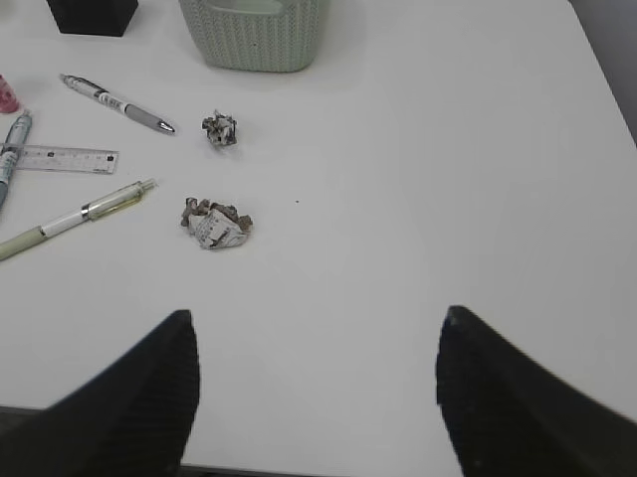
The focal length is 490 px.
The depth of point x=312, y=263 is 15 in.
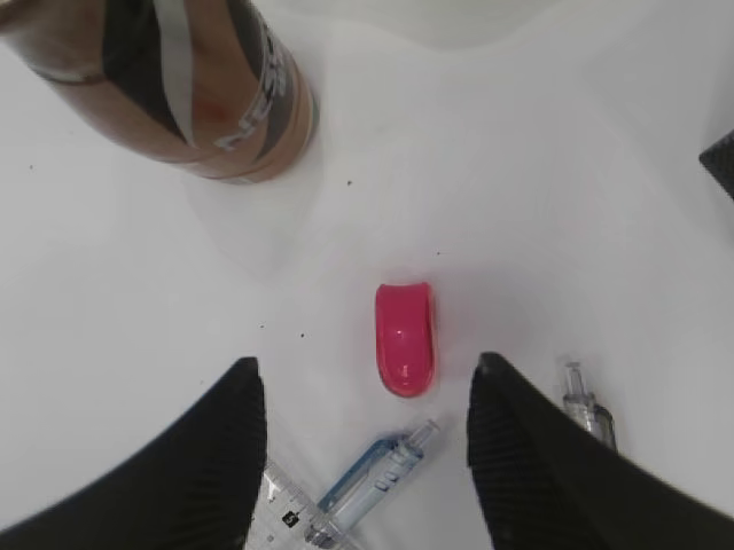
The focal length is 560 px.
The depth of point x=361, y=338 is 9 in.
